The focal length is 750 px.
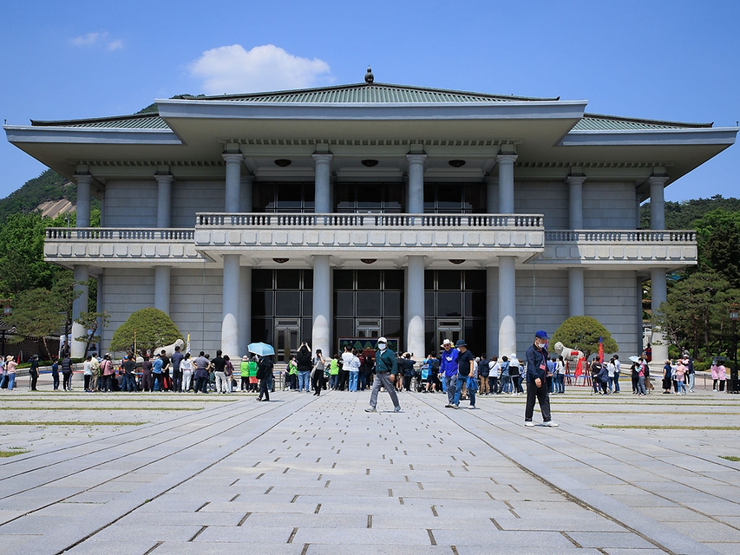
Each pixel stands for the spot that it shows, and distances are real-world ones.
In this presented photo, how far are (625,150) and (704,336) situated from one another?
52.2 ft

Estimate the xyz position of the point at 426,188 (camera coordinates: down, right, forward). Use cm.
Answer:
(-531, 337, 4510)

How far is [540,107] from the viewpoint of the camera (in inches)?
1440

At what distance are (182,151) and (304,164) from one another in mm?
6877

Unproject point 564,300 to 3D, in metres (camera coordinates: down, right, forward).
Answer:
(1.37, 11.62, 45.16)

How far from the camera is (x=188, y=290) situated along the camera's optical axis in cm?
4500

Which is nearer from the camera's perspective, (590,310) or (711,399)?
(711,399)

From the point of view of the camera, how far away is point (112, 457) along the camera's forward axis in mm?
9678

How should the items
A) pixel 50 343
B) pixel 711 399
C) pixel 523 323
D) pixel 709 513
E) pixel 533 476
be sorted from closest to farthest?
pixel 709 513 → pixel 533 476 → pixel 711 399 → pixel 523 323 → pixel 50 343

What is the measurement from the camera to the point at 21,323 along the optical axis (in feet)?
147

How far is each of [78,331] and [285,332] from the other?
1193cm

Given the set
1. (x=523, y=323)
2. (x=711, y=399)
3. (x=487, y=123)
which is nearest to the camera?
(x=711, y=399)

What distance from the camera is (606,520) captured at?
6.26 m

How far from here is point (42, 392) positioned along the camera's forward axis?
2934cm

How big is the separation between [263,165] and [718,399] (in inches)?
1053

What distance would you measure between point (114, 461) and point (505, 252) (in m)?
31.4

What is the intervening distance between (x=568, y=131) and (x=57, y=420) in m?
30.6

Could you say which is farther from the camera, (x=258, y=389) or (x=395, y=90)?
(x=395, y=90)

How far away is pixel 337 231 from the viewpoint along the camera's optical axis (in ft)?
127

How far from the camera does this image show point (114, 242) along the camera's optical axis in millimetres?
42084

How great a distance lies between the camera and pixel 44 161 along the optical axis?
4432 cm

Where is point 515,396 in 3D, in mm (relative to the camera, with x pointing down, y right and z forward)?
(4354, 5321, 27578)
